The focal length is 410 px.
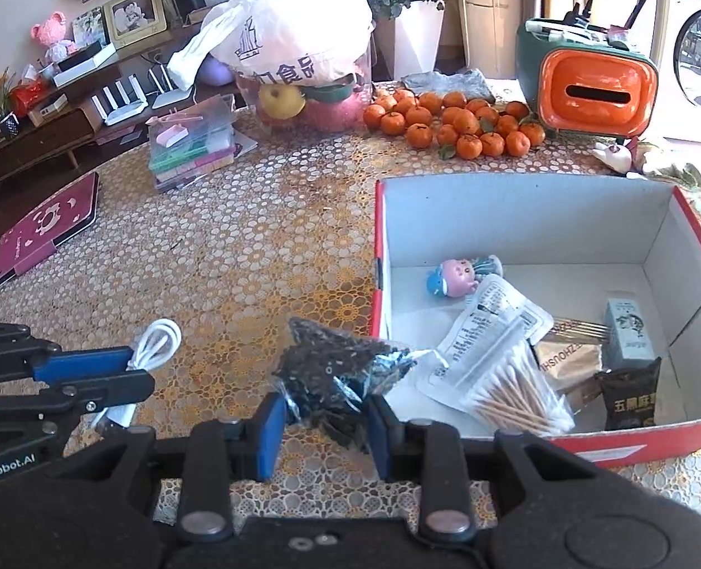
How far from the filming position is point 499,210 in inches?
13.33

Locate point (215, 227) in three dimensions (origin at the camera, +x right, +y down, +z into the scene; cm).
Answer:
(-16.8, -7.2, 49.9)

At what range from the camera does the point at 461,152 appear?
0.500 metres

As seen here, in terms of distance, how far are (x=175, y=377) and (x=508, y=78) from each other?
170.1 cm

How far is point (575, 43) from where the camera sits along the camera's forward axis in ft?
1.326

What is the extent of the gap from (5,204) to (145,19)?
4.621ft

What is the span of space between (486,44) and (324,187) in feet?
4.564

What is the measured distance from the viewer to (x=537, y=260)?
37.7cm

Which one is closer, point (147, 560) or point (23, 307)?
point (147, 560)

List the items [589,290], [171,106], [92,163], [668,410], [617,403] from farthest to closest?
[92,163]
[171,106]
[589,290]
[668,410]
[617,403]

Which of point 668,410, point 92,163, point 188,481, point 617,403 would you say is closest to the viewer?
point 188,481

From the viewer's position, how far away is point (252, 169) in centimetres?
57.1

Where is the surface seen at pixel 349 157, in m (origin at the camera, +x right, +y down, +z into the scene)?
(-0.001, -0.174, 0.550)

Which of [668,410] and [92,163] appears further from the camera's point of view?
[92,163]

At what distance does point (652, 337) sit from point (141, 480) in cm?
40.4

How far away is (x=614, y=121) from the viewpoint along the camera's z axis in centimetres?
46.4

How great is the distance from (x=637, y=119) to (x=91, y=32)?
7.498 feet

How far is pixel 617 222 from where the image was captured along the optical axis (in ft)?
1.067

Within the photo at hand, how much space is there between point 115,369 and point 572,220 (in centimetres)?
36.8

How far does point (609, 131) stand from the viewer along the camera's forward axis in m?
0.476

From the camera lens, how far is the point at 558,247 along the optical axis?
36.0 cm

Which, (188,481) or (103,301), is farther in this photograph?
(103,301)

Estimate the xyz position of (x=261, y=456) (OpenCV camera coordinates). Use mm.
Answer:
(-22, 42, 94)
